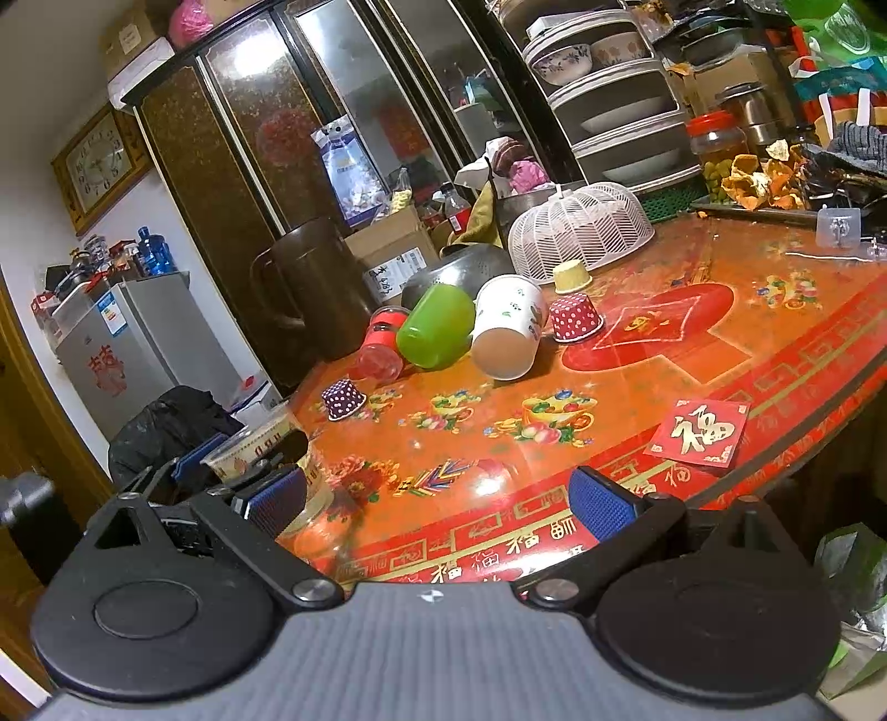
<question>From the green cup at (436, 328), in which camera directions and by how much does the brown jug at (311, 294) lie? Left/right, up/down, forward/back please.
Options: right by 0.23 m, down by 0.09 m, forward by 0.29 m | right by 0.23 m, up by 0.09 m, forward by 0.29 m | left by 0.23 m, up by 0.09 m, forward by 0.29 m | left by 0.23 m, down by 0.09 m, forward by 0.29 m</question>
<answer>left by 0.23 m, up by 0.09 m, forward by 0.29 m</answer>
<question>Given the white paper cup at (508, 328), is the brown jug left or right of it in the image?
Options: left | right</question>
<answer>left</answer>
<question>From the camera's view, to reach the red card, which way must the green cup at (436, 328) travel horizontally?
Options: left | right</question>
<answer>right</answer>
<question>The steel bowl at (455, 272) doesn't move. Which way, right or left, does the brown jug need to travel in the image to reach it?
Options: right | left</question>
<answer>right</answer>
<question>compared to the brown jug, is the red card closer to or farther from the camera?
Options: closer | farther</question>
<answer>closer</answer>
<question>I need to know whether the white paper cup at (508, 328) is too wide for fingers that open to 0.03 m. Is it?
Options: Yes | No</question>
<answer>Yes</answer>
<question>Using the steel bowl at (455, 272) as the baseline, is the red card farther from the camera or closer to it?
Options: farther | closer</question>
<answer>closer</answer>
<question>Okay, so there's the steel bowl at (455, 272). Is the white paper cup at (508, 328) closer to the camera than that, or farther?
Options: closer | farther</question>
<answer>closer</answer>
